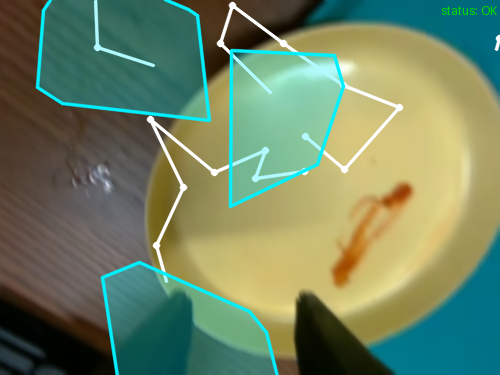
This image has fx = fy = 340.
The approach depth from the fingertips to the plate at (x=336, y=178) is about 9.8 centimetres.
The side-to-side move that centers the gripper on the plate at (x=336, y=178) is 5.1 centimetres to the right.
